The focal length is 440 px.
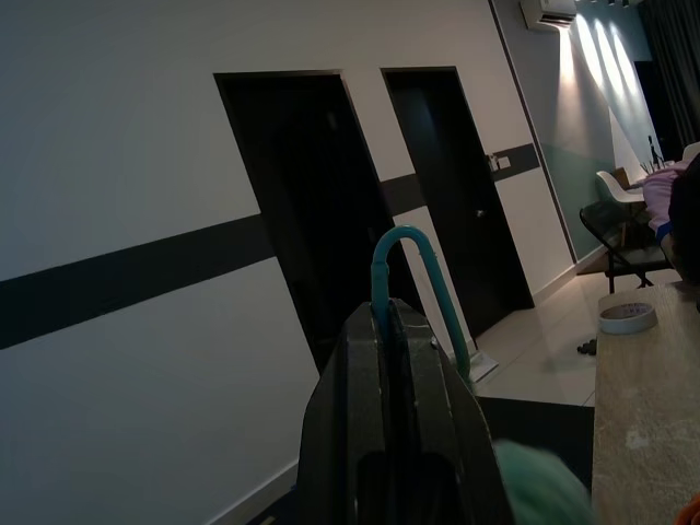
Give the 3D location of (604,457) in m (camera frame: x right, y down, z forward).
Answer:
(0.256, 0.197, 0.445)

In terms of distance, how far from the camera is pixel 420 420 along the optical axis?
0.068 metres

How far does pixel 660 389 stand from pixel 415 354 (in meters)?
0.589

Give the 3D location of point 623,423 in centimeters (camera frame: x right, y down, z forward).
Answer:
(30.3, 17.9, 48.8)

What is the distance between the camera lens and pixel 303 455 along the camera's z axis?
0.230ft

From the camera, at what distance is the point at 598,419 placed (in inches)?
20.11

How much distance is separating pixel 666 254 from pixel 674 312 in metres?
0.142

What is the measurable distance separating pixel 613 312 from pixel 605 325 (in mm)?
45

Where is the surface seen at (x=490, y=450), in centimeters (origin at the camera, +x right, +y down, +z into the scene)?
(2.1, 2.9, 6.8)

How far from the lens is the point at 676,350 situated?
0.603 metres

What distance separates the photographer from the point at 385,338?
98 millimetres

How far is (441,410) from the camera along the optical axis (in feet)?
0.228

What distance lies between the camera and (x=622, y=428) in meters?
0.480

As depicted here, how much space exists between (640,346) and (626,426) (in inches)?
8.59

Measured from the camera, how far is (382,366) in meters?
0.082

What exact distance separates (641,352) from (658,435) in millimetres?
215

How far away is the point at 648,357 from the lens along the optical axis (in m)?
0.612

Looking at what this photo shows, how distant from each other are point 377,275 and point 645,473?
44.0 cm
